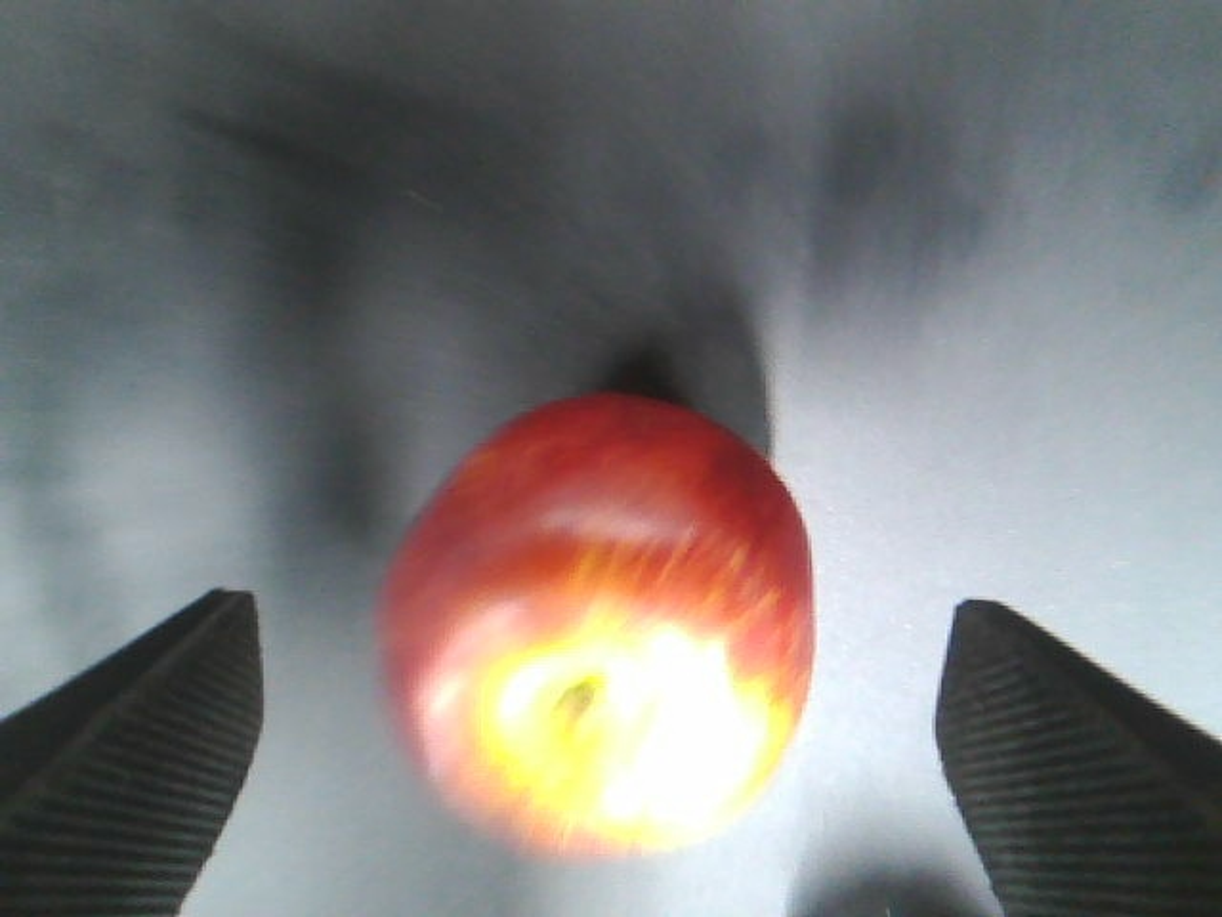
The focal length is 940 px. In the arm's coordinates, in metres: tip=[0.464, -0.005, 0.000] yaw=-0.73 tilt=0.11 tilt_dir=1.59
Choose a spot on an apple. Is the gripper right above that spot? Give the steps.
Apple: pixel (600, 602)
Spot straight below the gripper: (622, 580)
Error right in the picture ≈ -0.004 m
Error up in the picture ≈ -0.003 m
Picture right, in the arm's axes = (cos(yaw), sin(yaw)) = (cos(-0.73), sin(-0.73)) = (0.745, -0.667)
Picture up, in the arm's axes = (-sin(yaw), cos(yaw)) = (0.667, 0.745)
Move = error right * picture right + error up * picture up = -0.004 * (0.745, -0.667) + (-0.003) * (0.667, 0.745) = (-0.005, 0.000) m
Goal = tip + move = (0.464, -0.005) + (-0.005, 0.000) = (0.459, -0.005) m
Length of the move = sqrt((-0.005)^2 + 0.000^2) = 0.005 m
Lined up (within 0.02 m)? 0.005 < 0.02, so yes
